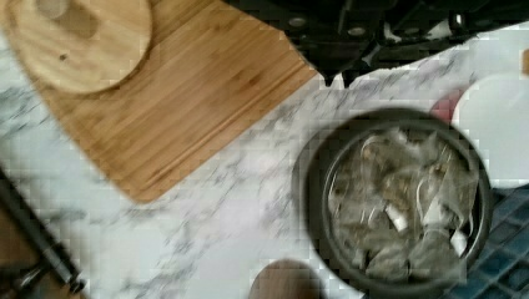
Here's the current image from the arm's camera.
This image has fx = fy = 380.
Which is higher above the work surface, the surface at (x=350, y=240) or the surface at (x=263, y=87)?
The surface at (x=350, y=240).
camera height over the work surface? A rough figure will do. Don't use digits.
Eighteen inches.
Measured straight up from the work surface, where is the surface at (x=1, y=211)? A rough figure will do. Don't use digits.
Three inches.
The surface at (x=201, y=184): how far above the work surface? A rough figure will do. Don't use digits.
Zero inches.
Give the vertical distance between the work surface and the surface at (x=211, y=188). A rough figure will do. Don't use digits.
Zero inches.
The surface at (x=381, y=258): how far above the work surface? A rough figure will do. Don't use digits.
Six inches.
